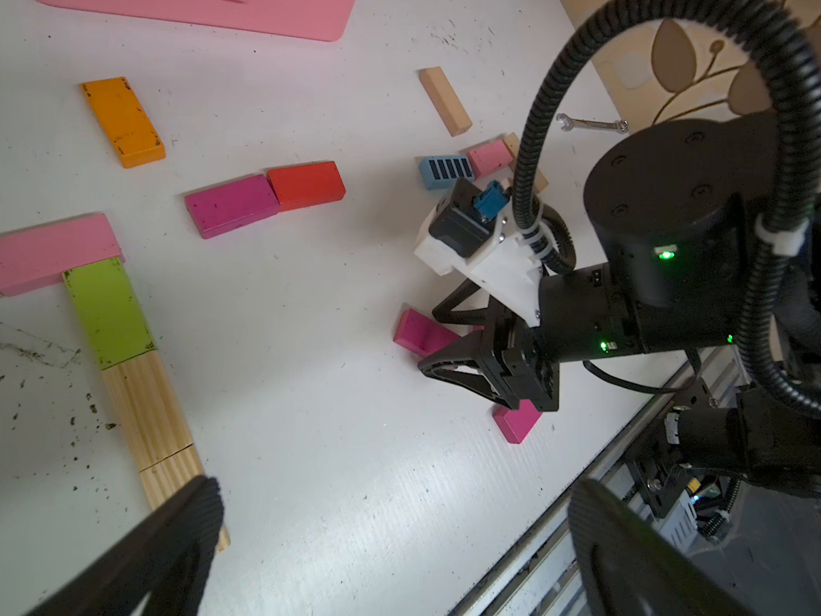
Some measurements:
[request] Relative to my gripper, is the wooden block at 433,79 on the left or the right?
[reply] It's right for the wooden block at 433,79.
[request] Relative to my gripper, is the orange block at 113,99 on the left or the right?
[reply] It's left for the orange block at 113,99.
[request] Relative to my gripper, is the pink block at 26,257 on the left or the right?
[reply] It's left for the pink block at 26,257.
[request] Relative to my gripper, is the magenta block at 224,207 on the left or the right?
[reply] It's left for the magenta block at 224,207.
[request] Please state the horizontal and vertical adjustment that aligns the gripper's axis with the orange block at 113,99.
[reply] To line the gripper up with the orange block at 113,99 in its own frame, it should move 19.8 cm left and 8.6 cm up.
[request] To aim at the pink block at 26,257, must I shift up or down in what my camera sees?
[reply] Go up to aim at the pink block at 26,257.
